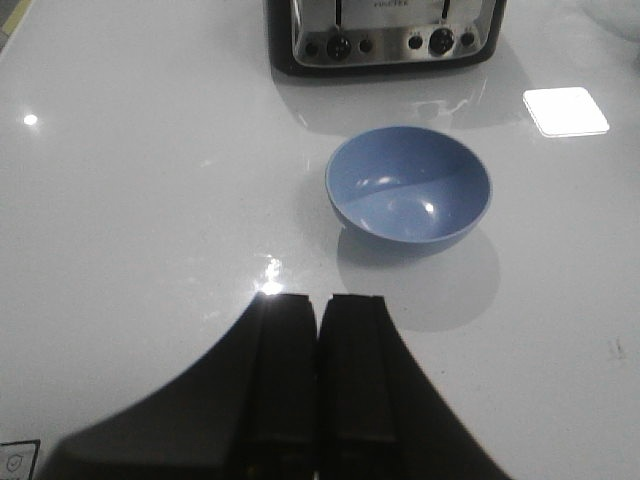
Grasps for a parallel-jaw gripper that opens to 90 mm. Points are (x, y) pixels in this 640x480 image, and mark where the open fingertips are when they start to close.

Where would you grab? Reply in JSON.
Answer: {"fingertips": [[314, 172], [406, 204]]}

